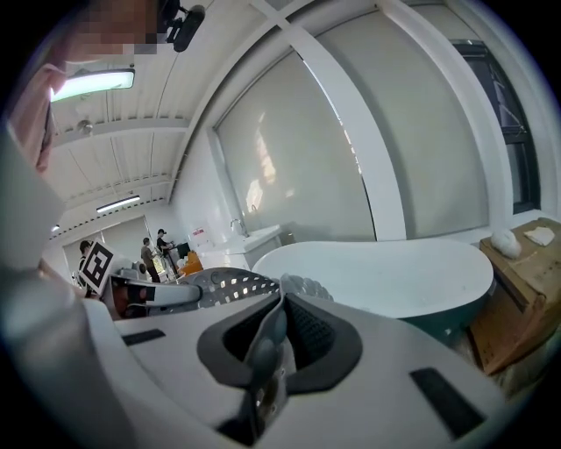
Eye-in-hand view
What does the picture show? A fisheye view from a gripper in a white room with a freestanding bathtub, a washbasin, a cardboard box on the right and people in the background.
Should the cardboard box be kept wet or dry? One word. Dry
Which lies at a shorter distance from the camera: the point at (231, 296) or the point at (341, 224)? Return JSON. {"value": "point at (231, 296)"}
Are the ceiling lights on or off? They are on
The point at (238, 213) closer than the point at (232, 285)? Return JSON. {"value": false}
